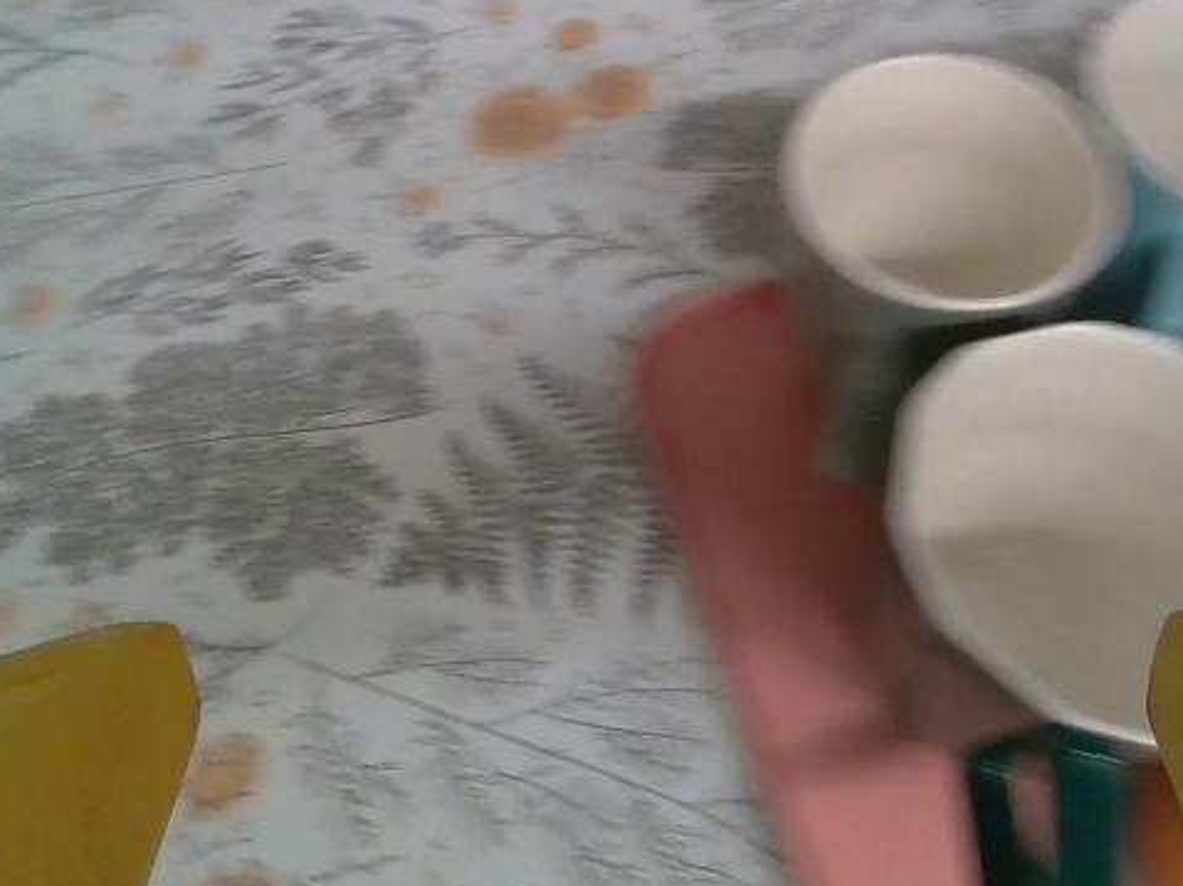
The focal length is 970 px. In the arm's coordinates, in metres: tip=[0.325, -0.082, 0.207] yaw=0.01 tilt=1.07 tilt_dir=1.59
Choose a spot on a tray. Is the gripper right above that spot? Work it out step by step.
Tray: pixel (769, 531)
Going straight down, the gripper lands at: (684, 861)
Gap right in the picture ≈ 0.028 m
Gap up in the picture ≈ 0.088 m
Picture right, in the arm's axes = (cos(yaw), sin(yaw)) = (cos(0.01), sin(0.01)) = (1.000, 0.010)
Picture up, in the arm's axes = (-sin(yaw), cos(yaw)) = (-0.010, 1.000)
Move = gap right * picture right + gap up * picture up = 0.028 * (1.000, 0.010) + 0.088 * (-0.010, 1.000) = (0.027, 0.088) m
Goal = tip + move = (0.325, -0.082) + (0.027, 0.088) = (0.352, 0.006) m
Distance to move = sqrt(0.027^2 + 0.088^2) = 0.092 m
Lined up (within 0.02 m)? 0.092 >= 0.02, so no
